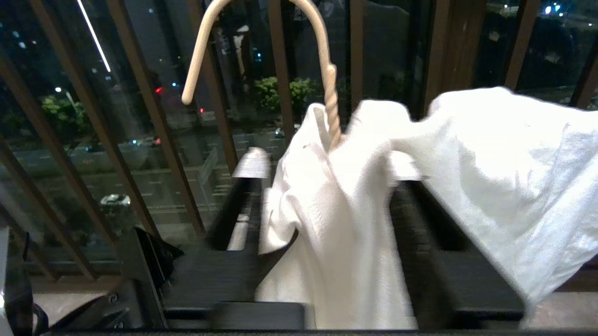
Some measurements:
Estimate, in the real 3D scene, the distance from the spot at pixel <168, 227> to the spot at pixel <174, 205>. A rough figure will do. 0.09 meters
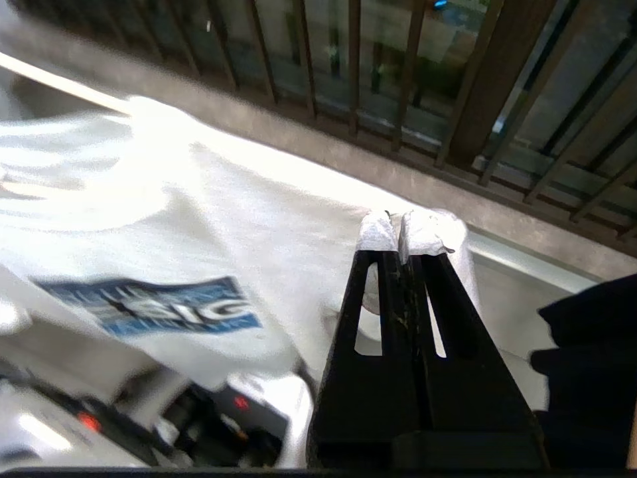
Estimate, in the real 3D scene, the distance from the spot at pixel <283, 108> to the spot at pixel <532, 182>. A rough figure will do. 0.75 meters
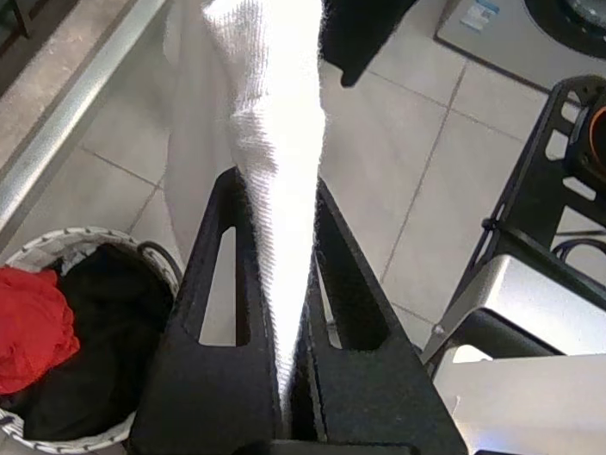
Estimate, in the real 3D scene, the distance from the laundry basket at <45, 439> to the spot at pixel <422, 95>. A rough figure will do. 1.27 meters
